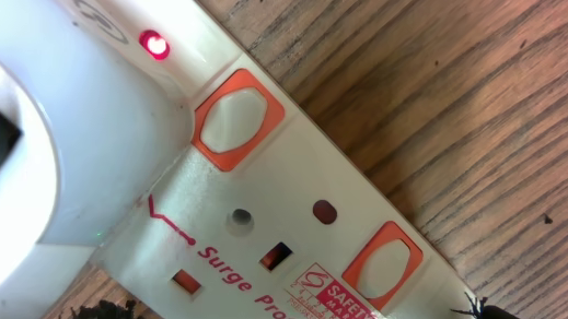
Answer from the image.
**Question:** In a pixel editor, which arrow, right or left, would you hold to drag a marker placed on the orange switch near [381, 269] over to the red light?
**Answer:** Left

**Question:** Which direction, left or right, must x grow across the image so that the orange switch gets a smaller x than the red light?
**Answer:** Left

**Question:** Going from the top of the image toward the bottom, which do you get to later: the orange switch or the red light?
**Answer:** The orange switch

